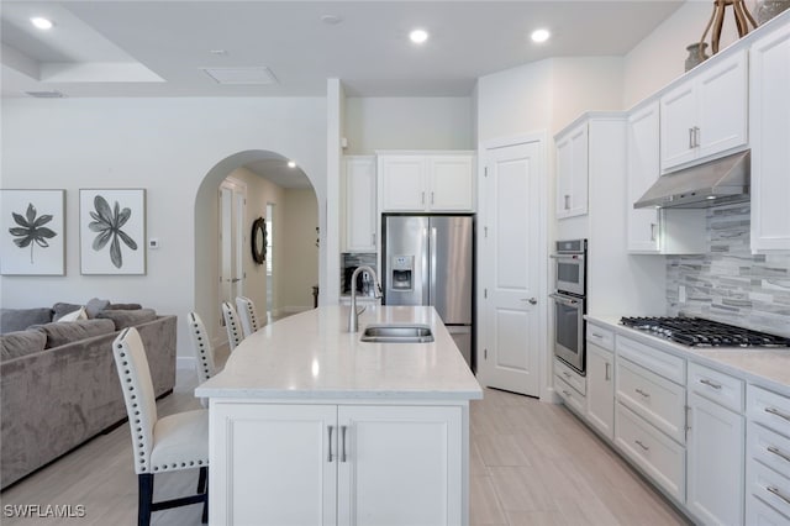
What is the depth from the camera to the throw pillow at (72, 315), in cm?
358.0
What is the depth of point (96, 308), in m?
4.137
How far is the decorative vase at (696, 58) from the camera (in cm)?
262.9
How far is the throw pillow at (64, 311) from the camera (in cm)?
434.8
